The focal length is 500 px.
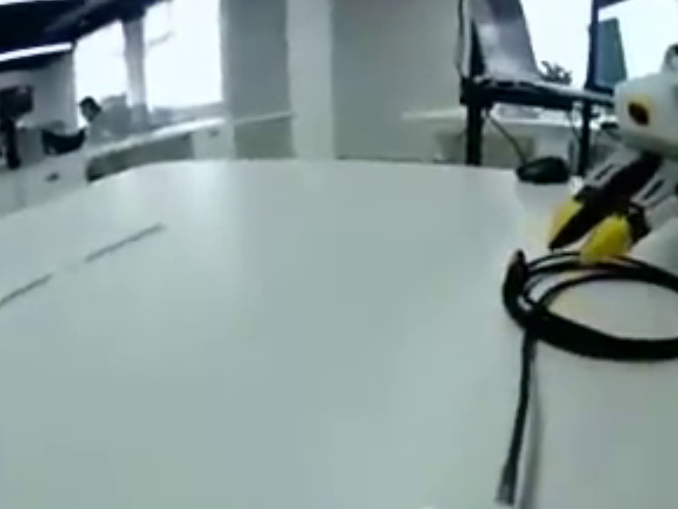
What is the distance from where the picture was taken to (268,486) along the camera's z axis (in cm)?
17.4

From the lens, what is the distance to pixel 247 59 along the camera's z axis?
444.9cm

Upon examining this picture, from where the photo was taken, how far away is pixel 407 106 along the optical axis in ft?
17.140

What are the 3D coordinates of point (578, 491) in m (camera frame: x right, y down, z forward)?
(0.086, 0.086, 0.150)

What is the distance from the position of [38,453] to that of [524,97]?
35.46 inches

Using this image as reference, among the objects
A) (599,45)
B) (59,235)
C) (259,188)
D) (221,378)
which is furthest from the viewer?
(599,45)

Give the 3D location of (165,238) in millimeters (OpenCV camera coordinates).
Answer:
(-195, -23, 531)

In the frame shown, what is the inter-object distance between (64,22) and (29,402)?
7.371 metres

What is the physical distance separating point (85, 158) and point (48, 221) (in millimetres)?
2015

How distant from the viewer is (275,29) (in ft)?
13.702

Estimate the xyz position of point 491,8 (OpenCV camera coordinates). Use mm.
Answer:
(276, -501, 865)

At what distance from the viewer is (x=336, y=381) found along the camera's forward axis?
0.240m

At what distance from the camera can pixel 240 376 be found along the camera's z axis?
0.252 meters

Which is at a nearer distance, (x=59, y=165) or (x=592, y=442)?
(x=592, y=442)

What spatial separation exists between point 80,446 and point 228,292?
17.8cm

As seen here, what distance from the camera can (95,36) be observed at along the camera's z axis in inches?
248.49

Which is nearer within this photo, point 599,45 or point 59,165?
point 599,45

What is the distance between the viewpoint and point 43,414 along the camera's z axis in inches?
9.01

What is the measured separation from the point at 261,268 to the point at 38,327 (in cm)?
19.4

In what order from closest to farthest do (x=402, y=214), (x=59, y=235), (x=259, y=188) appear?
(x=402, y=214)
(x=59, y=235)
(x=259, y=188)

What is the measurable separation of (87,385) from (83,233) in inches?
17.20

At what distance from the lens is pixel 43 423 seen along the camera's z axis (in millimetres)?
221

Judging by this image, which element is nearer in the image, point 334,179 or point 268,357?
point 268,357
